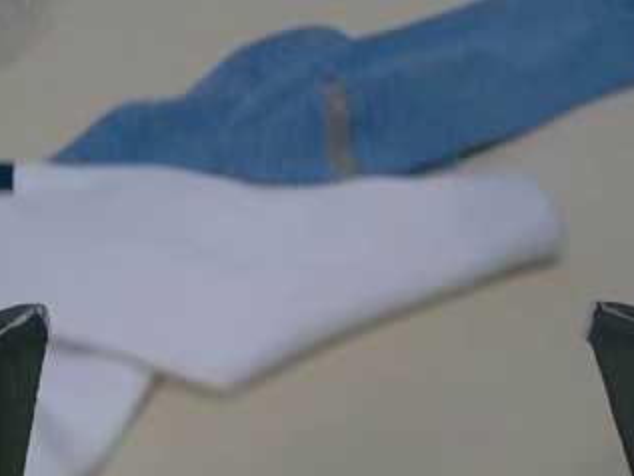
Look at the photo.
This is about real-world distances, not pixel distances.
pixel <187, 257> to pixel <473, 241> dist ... 8 centimetres.
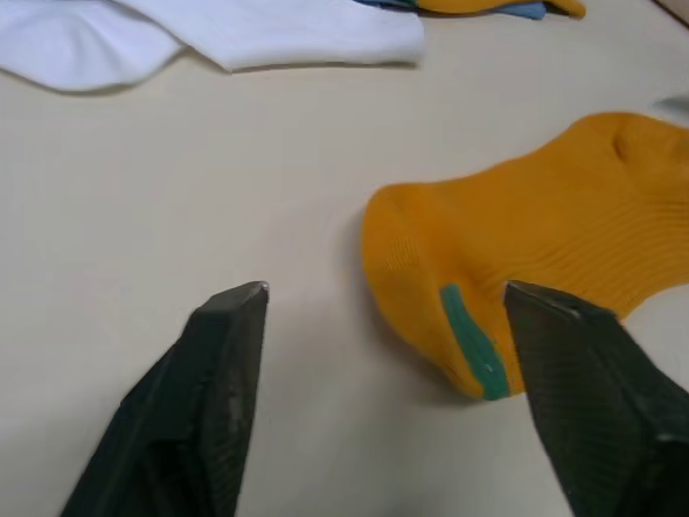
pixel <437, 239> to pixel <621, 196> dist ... 11 centimetres.
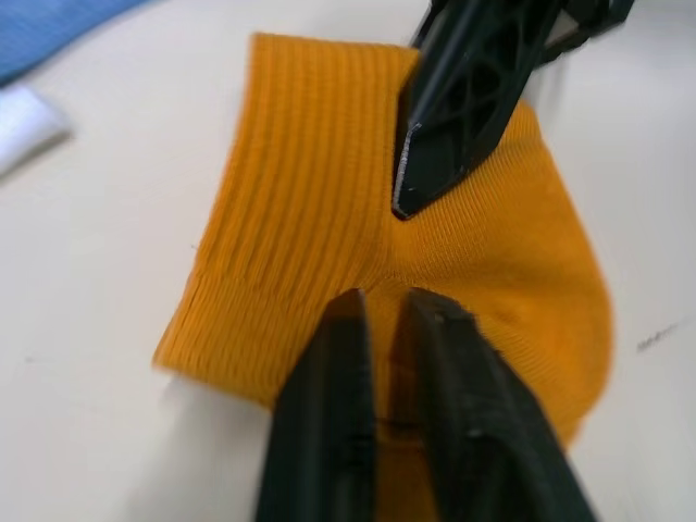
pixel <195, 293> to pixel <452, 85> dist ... 8 centimetres.
